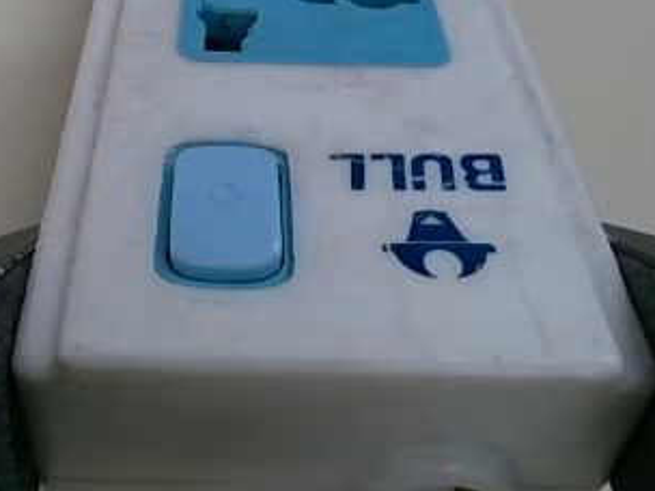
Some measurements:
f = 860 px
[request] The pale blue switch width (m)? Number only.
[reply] 0.011
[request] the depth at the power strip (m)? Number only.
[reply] 0.087
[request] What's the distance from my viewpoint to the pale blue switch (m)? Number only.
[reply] 0.084
